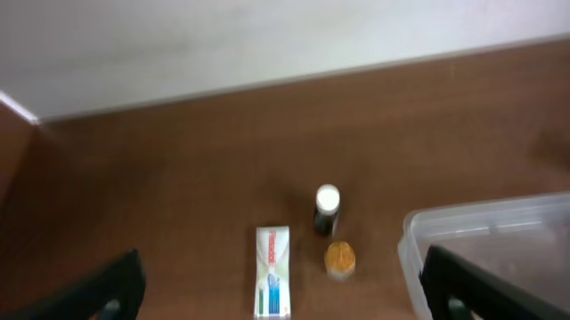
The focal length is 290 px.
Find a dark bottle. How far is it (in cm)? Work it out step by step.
Position in the image: (327, 192)
Endpoints: (315, 208), (337, 211)
Apparent size = √((337 − 315)² + (211 − 208)²) = 22 px
Actual size ≈ 2.9 cm
Distance = focal length × actual size / apparent size = 290 × 2.9 / 22 = 38.2 cm
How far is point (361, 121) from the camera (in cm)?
57.1
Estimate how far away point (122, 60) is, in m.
0.562
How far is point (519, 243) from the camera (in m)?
0.418
